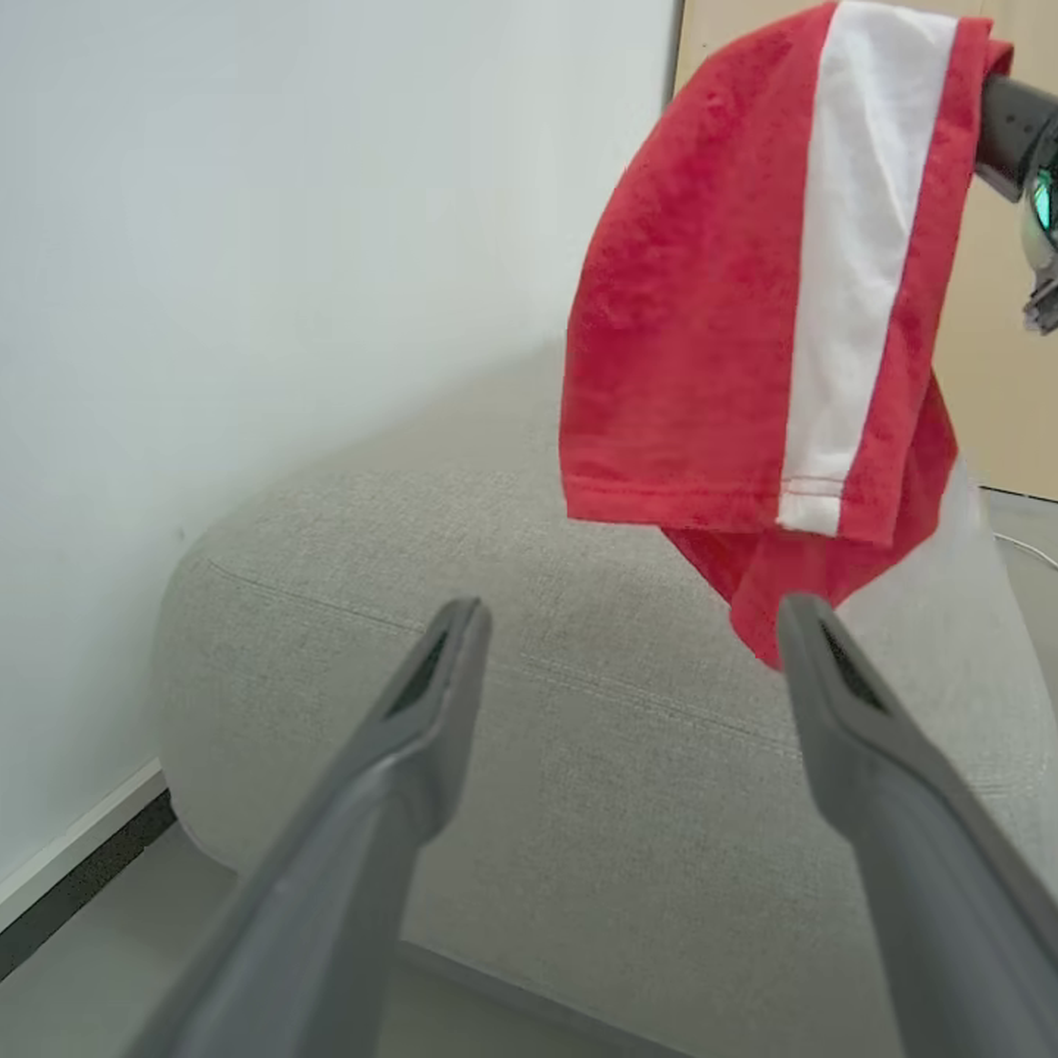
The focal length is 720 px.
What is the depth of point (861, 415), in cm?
21.7
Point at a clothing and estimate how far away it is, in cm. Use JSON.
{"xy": [754, 416], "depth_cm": 23.7}
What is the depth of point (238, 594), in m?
0.427
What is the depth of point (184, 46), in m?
0.475
